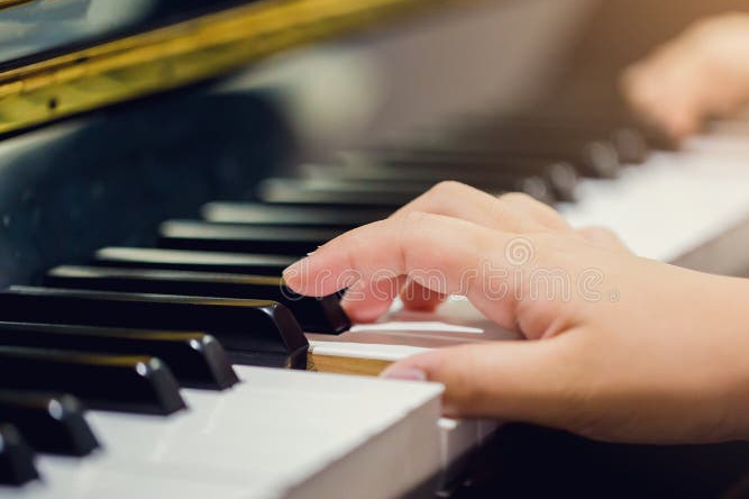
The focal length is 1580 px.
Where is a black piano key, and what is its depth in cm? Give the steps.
Position in the image: (206, 287)
Edges: (53, 269), (345, 314)
Size in pixels = sqrt((345 - 53)^2 + (314 - 269)^2) = 295 px
Physical size ≈ 8.3 cm
Distance = focal length * physical size / size in pixels = 1580 * 8.3 / 295 = 44.5 cm
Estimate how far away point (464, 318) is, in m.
0.446
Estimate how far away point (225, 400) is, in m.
0.380
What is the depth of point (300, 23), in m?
0.591
